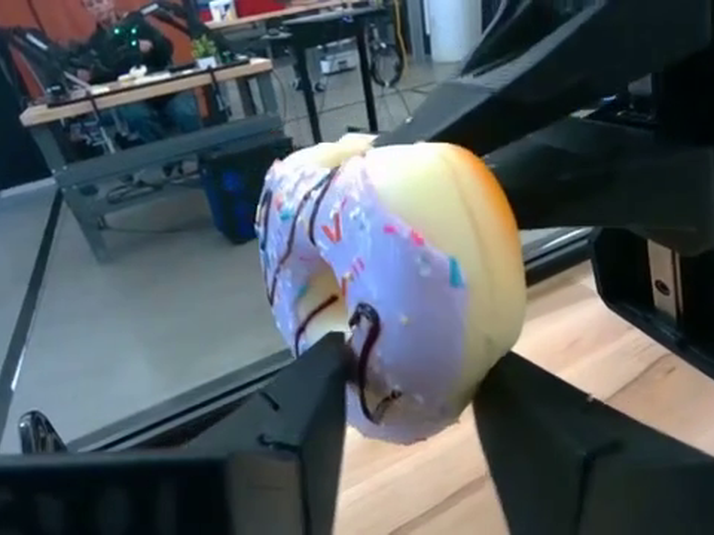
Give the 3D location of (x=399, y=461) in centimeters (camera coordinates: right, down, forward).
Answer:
(2.8, 12.8, 31.6)

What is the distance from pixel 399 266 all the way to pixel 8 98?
14.199ft

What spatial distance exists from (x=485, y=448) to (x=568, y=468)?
0.030m

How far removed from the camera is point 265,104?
105.93 inches

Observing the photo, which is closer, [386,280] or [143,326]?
[386,280]

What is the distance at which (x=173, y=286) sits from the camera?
244.5 centimetres

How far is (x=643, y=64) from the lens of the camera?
0.089 metres

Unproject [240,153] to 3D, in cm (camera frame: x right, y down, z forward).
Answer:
(-56.4, -55.1, 235.4)

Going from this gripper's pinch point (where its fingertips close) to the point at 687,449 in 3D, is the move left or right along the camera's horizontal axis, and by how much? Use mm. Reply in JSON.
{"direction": "right", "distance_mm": 30}

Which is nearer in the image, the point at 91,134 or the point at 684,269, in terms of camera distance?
the point at 684,269

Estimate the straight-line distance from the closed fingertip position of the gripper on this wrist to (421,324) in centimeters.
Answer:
2.5

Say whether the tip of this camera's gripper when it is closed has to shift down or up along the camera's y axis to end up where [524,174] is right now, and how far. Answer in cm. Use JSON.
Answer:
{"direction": "up", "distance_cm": 4.2}

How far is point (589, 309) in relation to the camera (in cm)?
42.3

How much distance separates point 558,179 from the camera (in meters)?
0.109

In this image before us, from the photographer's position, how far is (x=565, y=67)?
0.095 metres

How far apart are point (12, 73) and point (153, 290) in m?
2.049

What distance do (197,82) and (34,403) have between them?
60.11 inches

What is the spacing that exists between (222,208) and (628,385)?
2.299 metres

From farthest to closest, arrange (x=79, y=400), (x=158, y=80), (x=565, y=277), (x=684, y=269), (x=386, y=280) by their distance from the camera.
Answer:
(x=158, y=80)
(x=79, y=400)
(x=565, y=277)
(x=684, y=269)
(x=386, y=280)

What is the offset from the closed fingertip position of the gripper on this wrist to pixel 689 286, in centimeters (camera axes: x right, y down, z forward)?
(8.7, -1.5, 3.2)

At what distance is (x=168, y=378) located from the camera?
1.805 m

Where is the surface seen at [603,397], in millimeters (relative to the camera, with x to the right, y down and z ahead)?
(175, 92, 335)

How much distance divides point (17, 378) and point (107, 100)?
1235mm

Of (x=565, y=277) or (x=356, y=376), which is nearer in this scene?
(x=356, y=376)

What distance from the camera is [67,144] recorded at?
2.414 m

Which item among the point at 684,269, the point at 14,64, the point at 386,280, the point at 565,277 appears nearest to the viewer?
the point at 386,280

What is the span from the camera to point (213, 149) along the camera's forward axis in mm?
2515
